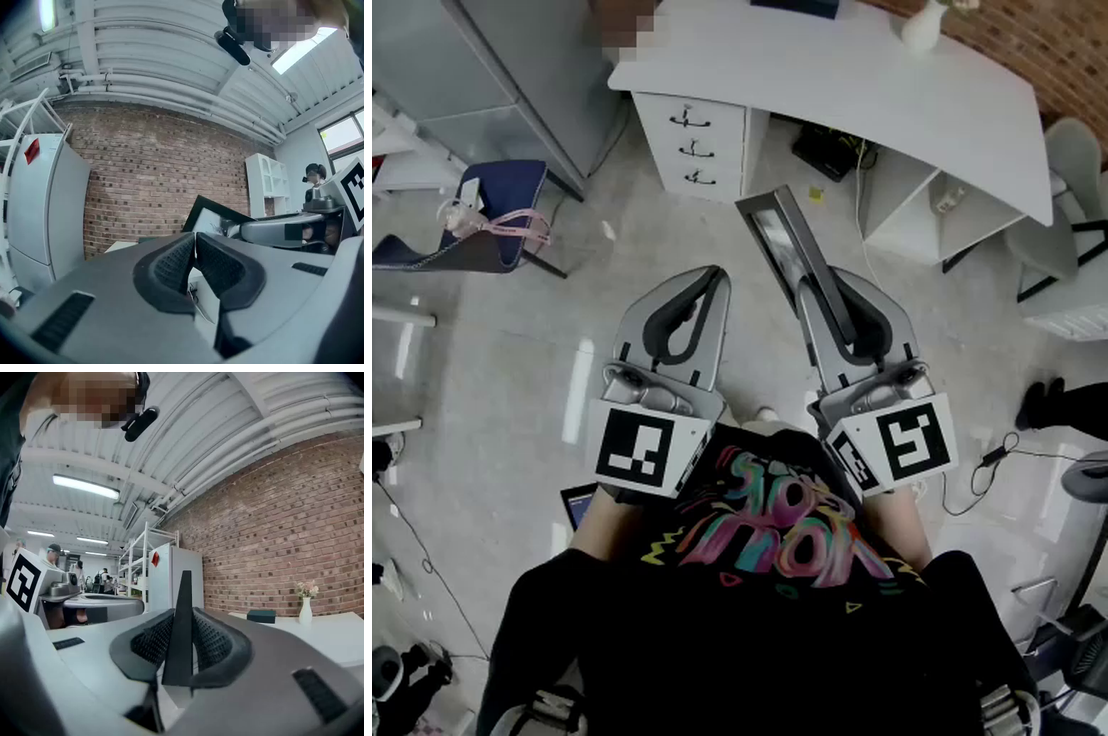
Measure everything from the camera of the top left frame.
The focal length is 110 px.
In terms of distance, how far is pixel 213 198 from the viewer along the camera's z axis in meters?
1.44

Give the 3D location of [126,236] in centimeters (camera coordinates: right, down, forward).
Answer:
(-60.9, 58.6, 105.9)

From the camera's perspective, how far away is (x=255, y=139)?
6.907 feet

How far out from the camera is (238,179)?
164.2 cm

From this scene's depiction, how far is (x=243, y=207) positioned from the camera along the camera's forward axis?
155.8 cm

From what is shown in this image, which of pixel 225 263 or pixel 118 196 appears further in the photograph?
pixel 118 196

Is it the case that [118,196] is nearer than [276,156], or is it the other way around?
[118,196]

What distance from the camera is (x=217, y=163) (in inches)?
62.69

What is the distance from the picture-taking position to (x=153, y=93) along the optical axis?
1.23 meters

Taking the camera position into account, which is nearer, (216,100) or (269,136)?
(216,100)

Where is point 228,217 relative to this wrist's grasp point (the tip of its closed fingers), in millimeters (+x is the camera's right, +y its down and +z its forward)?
(40, -2, 25)

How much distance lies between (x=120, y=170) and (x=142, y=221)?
0.63 metres

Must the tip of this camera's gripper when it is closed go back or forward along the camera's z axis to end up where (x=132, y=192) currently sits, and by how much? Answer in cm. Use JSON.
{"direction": "forward", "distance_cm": 106.6}

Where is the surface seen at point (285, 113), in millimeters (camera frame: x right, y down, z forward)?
(2418, -1674, 1600)

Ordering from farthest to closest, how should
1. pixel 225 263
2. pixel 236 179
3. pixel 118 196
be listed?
pixel 236 179, pixel 118 196, pixel 225 263

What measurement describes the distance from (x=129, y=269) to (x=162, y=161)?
1357mm

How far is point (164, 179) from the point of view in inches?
51.51

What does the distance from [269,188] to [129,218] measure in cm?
204.2

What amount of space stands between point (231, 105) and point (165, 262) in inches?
76.92

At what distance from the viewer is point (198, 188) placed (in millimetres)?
1408

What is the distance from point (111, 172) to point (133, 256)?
1351 mm

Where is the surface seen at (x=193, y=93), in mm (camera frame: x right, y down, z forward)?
(126, -1213, 1203)

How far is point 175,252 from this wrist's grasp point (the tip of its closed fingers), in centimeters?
4.6

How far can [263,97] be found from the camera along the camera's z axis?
4.607 ft

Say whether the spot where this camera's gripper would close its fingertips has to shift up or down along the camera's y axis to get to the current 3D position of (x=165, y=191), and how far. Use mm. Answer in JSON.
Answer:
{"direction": "down", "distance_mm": 62}

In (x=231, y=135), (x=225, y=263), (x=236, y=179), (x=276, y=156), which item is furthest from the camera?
(x=276, y=156)

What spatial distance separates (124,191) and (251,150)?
7.776 feet
